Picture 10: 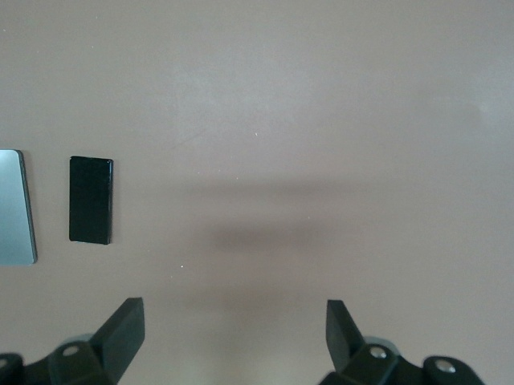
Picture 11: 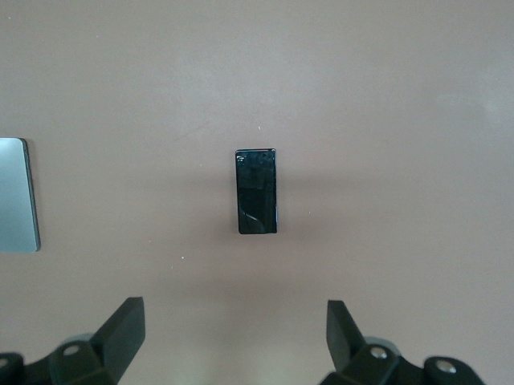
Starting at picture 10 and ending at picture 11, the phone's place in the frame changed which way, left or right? right
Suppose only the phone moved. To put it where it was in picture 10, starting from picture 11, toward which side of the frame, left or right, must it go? left
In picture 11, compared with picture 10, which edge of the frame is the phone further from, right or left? left
